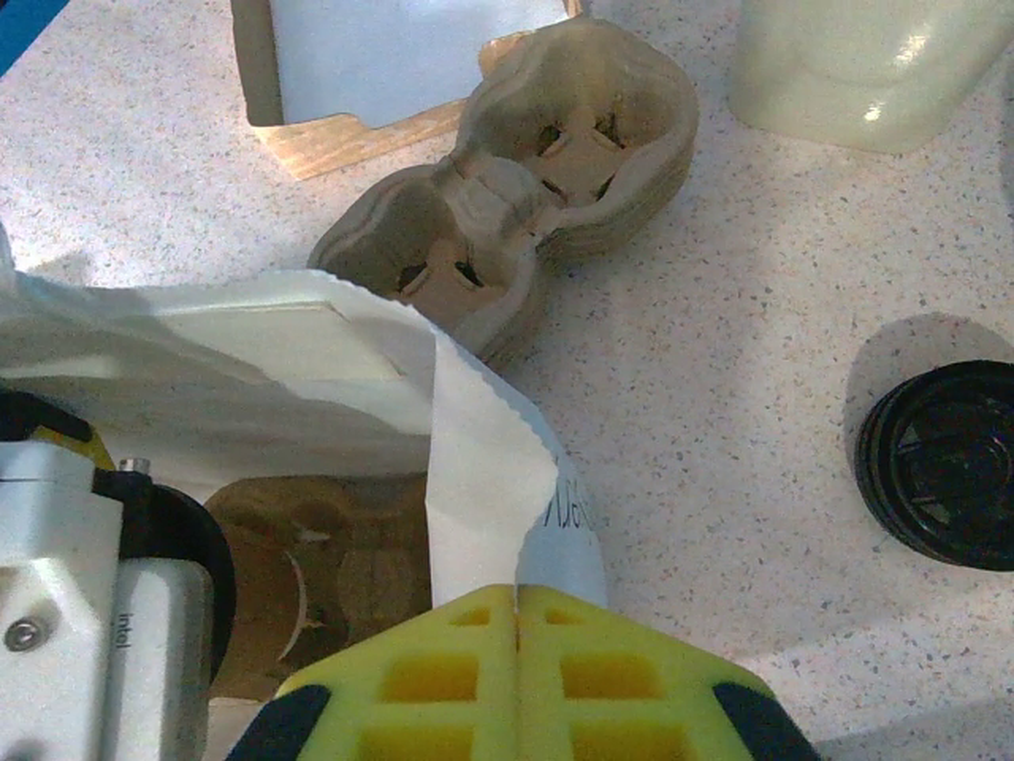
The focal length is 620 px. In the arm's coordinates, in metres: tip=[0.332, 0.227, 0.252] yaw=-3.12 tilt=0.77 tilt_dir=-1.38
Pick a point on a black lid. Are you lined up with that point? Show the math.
Black lid: pixel (935, 447)
Where the gripper would land if lowered straight down: (593, 589)
Error right in the picture ≈ 0.160 m
Error up in the picture ≈ 0.061 m
Picture right, in the arm's axes = (cos(yaw), sin(yaw)) = (cos(-3.12), sin(-3.12)) = (-1.000, -0.022)
Picture up, in the arm's axes = (-sin(yaw), cos(yaw)) = (0.022, -1.000)
Move = error right · picture right + error up · picture up = 0.160 · (-1.000, -0.022) + 0.061 · (0.022, -1.000) = (-0.159, -0.065) m
Target = tip + move = (0.332, 0.227) + (-0.159, -0.065) = (0.173, 0.162) m
Length of the move = √((-0.159)² + (-0.065)²) = 0.172 m
Lined up (within 0.02 m)? 0.172 ≥ 0.02, so no
